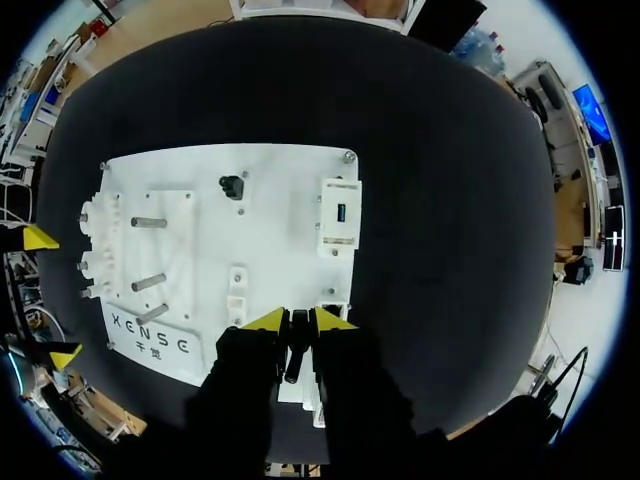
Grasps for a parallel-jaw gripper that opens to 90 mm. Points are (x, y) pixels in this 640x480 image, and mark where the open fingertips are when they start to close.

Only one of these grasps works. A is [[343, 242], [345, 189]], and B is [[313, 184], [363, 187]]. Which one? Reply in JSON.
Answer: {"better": "B", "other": "too_narrow"}

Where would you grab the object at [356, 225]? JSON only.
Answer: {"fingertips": [[303, 212], [369, 218]]}

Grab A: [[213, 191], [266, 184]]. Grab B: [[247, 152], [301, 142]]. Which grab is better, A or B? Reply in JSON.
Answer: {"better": "A", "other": "misses"}

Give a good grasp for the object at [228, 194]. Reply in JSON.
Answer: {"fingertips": [[221, 192], [257, 191]]}

